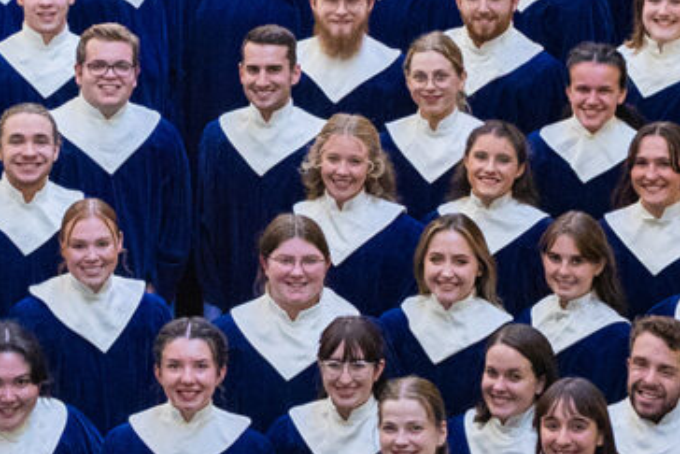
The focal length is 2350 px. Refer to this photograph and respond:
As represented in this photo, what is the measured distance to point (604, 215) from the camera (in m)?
6.86

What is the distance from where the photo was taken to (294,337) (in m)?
6.17

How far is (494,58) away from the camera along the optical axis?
7.32m

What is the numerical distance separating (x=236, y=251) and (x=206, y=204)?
0.56 feet

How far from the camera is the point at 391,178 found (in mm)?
6650

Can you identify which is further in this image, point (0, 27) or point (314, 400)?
point (0, 27)

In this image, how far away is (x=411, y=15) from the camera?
780 cm

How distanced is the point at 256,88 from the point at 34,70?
0.83 meters

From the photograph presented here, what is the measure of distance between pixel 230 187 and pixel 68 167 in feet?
1.63

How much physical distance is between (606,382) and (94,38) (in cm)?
181

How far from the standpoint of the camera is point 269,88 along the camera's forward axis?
7.00 metres

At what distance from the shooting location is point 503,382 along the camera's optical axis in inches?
226

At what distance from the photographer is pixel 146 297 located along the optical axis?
630 cm

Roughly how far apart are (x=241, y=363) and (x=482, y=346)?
2.08 feet

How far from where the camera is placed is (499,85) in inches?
289

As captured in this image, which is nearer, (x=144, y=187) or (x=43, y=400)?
(x=43, y=400)

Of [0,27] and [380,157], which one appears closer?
[380,157]

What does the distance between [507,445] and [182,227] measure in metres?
1.67

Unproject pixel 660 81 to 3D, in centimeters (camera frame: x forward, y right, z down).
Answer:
(714, 96, -44)

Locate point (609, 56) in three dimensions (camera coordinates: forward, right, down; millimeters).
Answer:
(6877, 781, -494)

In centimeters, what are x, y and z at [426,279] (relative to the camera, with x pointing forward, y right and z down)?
(619, 23, 14)
